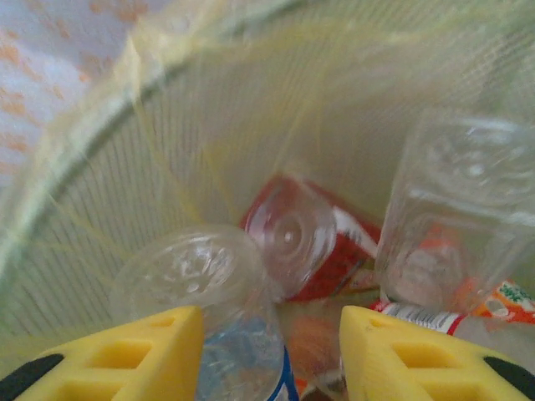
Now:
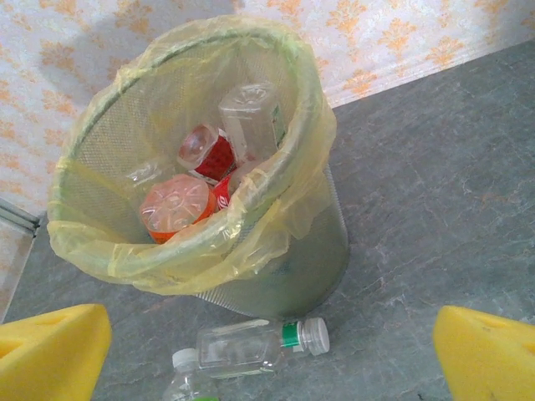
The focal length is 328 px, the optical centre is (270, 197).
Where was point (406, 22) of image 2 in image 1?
out of view
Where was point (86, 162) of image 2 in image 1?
[35, 322]
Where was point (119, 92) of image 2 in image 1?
[134, 101]
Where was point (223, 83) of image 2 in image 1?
[402, 94]
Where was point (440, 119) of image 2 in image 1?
out of view
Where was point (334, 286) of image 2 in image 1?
out of view
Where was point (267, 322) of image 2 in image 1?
out of view
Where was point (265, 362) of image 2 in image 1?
out of view
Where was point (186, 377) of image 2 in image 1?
out of view
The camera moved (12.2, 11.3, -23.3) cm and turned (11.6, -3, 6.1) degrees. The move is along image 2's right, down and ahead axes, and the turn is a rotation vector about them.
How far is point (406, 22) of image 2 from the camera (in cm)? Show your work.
Match in image 1: out of view, so can't triangulate
Depth by eye ≈ 49.9 cm
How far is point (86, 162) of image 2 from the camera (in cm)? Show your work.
Match in image 1: (35, 322)
Lens distortion: small
Without the rotation = (35, 322) rotated by (-11.6, 3, -6.1) degrees = (55, 426)
Shift in y = 426 − 162 = 264 px
Pixels from centre = 426 − 197 = 229 px
Depth = (focal length × move down − pixels from centre × move ahead) / shift = (328 × 11.3 − 229 × (-23.3)) / 264 = (3706.4 − (-5335.7)) / 264 = 9042.1 / 264 = 34.3 cm
